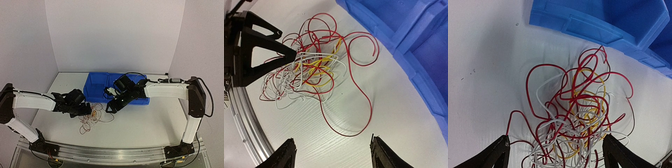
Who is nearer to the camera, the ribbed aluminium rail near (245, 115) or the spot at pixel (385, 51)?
the spot at pixel (385, 51)
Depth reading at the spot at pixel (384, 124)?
about 17.9 centimetres
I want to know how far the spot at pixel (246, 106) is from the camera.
about 26.9 centimetres
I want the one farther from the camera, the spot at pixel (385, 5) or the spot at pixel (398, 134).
the spot at pixel (385, 5)
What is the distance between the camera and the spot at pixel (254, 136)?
about 24.6 centimetres
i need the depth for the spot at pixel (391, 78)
about 18.4 centimetres
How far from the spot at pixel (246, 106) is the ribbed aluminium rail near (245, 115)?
about 2.7 centimetres
